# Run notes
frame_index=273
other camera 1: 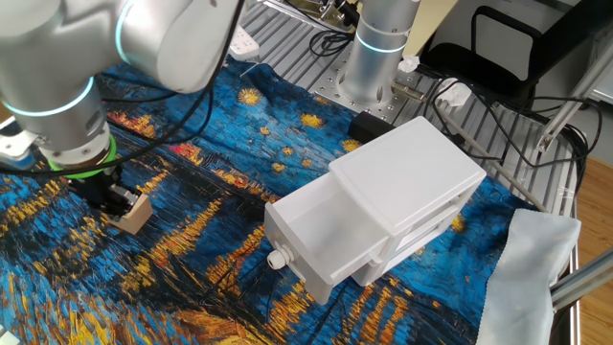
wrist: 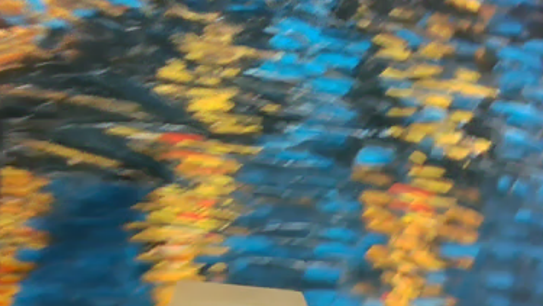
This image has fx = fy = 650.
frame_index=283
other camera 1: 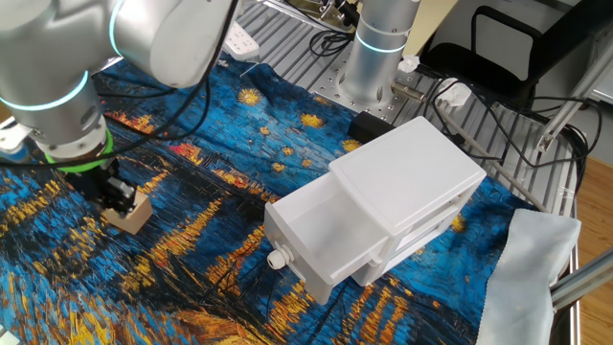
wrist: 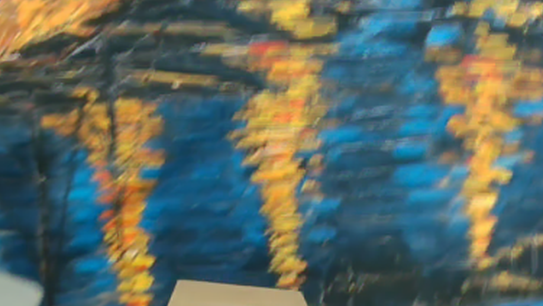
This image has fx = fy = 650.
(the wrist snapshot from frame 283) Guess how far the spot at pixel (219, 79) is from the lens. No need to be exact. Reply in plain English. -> That's 45cm.
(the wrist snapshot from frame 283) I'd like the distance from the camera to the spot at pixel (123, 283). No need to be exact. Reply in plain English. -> Depth: 47cm.
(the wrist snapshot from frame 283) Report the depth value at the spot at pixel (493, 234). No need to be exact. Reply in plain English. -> The camera is 48cm from the spot at pixel (493, 234).
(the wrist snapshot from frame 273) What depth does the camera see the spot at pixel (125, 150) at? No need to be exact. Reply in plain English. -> Around 39cm.
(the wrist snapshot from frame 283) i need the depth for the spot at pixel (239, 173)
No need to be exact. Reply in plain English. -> That's 46cm.
